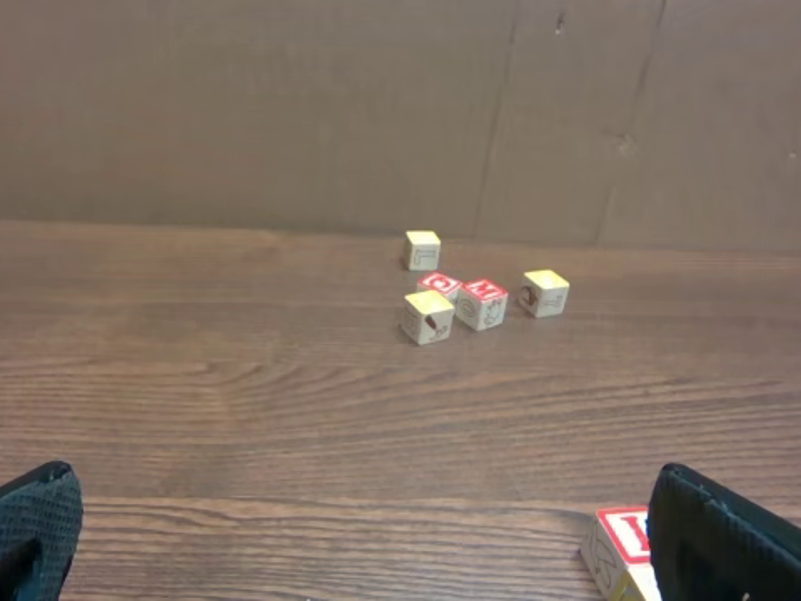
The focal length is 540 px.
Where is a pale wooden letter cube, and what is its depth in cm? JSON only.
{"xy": [428, 311], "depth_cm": 42.5}
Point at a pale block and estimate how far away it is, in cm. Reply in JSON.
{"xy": [479, 297], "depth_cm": 44.8}
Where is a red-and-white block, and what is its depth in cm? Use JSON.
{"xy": [616, 553], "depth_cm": 24.7}
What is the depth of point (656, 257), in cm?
61.7
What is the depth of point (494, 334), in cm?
45.5
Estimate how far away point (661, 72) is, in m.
0.55
